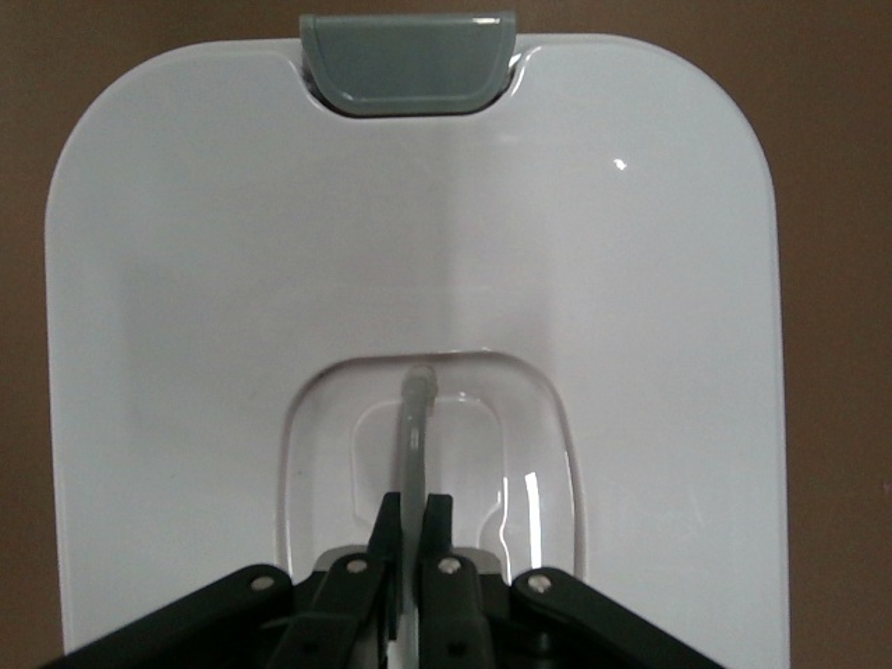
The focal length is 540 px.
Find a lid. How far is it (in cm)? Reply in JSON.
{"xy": [211, 279], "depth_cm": 16.3}
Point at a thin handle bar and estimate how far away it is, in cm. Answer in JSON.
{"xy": [416, 410], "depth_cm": 16.4}
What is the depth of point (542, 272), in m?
0.163
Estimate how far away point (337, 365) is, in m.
0.167
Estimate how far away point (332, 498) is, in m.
0.172
